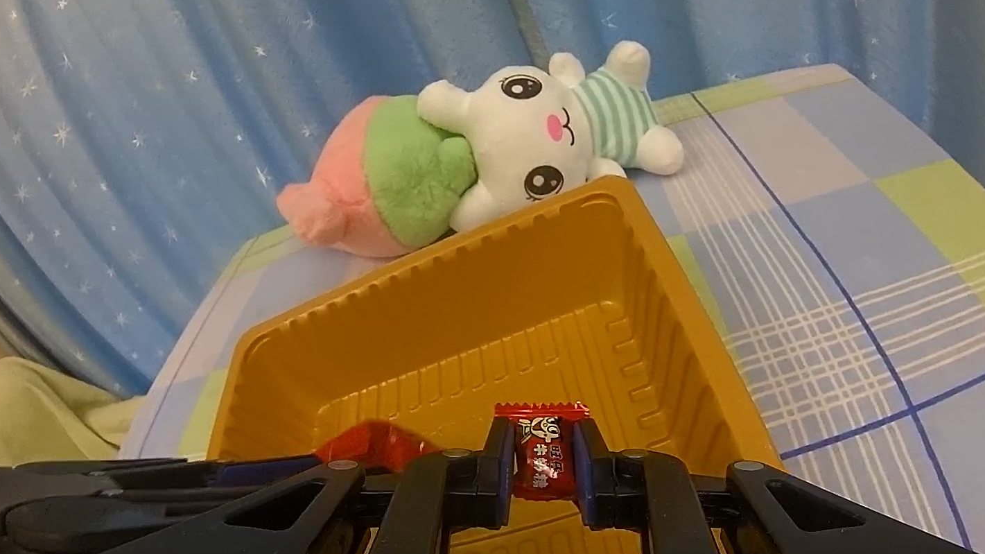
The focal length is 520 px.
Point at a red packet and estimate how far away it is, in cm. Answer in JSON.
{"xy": [542, 428], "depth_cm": 13.7}
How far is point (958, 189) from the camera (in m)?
0.275
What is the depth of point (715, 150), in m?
0.407
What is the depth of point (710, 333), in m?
0.193
